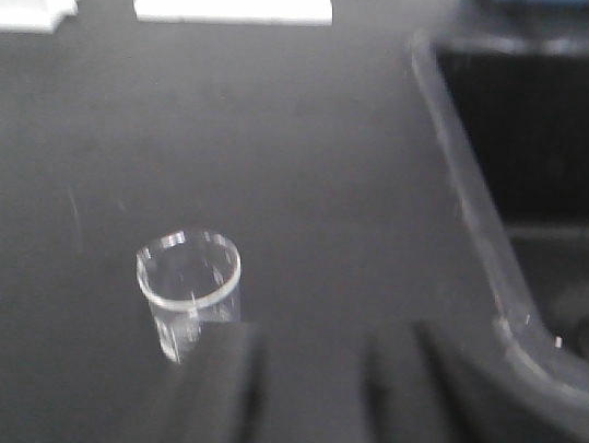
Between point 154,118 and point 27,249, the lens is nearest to point 27,249.
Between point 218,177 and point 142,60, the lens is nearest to point 218,177.
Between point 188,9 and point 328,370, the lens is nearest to point 328,370.
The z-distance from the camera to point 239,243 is 0.36 metres.
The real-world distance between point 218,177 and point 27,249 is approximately 0.13 metres.
